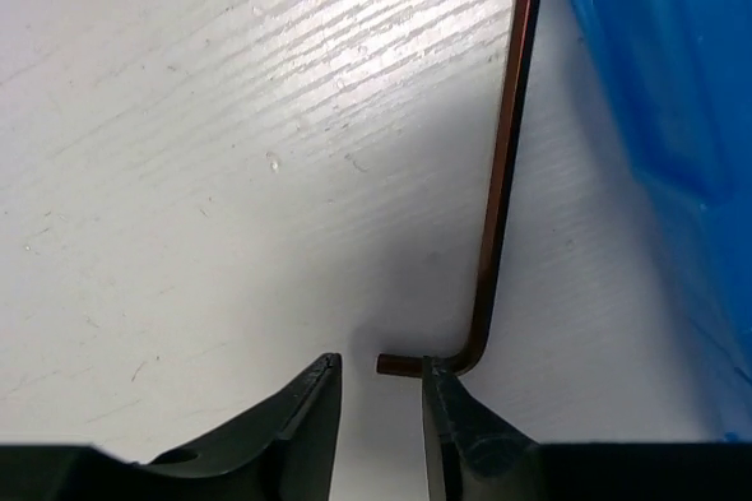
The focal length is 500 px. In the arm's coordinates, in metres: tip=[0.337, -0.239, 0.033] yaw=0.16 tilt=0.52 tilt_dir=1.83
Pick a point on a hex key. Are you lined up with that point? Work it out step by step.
Hex key: at (505, 145)
Spot straight below the gripper: (385, 343)
Gap right in the picture ≈ 0.034 m
Gap up in the picture ≈ 0.062 m
Picture right, in the arm's axes = (cos(yaw), sin(yaw)) = (cos(0.16), sin(0.16)) = (0.987, 0.159)
Picture up, in the arm's axes = (-sin(yaw), cos(yaw)) = (-0.159, 0.987)
Move = gap right × picture right + gap up × picture up = 0.034 × (0.987, 0.159) + 0.062 × (-0.159, 0.987) = (0.024, 0.067) m
Target = tip + move = (0.337, -0.239) + (0.024, 0.067) = (0.361, -0.172) m
Distance to move = √(0.024² + 0.067²) = 0.071 m
Lined up (within 0.02 m)? 0.071 ≥ 0.02, so no
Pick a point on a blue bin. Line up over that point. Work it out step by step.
Blue bin: at (709, 79)
Spot straight below the gripper: (385, 343)
Gap right in the picture ≈ 0.060 m
Gap up in the picture ≈ 0.075 m
Picture right, in the arm's axes = (cos(yaw), sin(yaw)) = (cos(0.16), sin(0.16)) = (0.987, 0.159)
Picture up, in the arm's axes = (-sin(yaw), cos(yaw)) = (-0.159, 0.987)
Move = gap right × picture right + gap up × picture up = 0.060 × (0.987, 0.159) + 0.075 × (-0.159, 0.987) = (0.047, 0.084) m
Target = tip + move = (0.337, -0.239) + (0.047, 0.084) = (0.384, -0.155) m
Distance to move = √(0.047² + 0.084²) = 0.096 m
Already lined up (within 0.02 m)? 0.096 ≥ 0.02, so no
